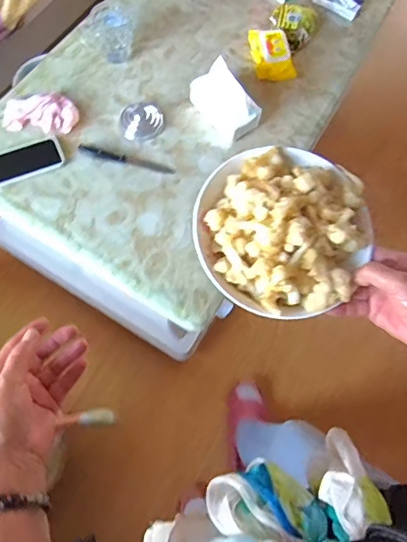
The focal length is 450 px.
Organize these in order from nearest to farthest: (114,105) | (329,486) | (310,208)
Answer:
(329,486), (310,208), (114,105)

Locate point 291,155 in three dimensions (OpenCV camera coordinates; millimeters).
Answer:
(99, -132, 507)

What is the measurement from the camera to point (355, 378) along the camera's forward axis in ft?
3.98

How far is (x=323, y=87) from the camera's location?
3.605 ft

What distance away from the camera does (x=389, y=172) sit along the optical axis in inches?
83.35

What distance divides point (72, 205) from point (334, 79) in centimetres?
72.8

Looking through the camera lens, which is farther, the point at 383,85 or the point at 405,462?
the point at 383,85

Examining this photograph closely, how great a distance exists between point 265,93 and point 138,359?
786mm

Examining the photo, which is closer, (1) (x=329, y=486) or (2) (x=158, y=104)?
(1) (x=329, y=486)

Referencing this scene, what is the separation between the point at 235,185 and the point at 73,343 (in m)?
0.24

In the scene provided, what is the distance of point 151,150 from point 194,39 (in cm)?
35.9

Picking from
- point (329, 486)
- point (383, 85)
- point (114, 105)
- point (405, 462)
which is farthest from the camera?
point (383, 85)

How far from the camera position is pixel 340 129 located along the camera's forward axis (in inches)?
79.74

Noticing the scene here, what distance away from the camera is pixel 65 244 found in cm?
92.9

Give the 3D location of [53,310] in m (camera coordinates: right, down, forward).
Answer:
(-0.463, 0.119, 1.410)

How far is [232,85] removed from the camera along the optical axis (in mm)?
966

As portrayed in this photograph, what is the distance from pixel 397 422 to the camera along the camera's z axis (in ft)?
3.92

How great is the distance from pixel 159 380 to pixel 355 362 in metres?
0.51

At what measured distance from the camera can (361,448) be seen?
1227 millimetres

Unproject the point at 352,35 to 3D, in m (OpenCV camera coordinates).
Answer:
(0.398, -0.630, 1.160)

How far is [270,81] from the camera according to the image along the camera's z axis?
42.30 inches

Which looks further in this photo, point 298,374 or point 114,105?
point 298,374

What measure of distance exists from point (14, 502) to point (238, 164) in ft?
1.21
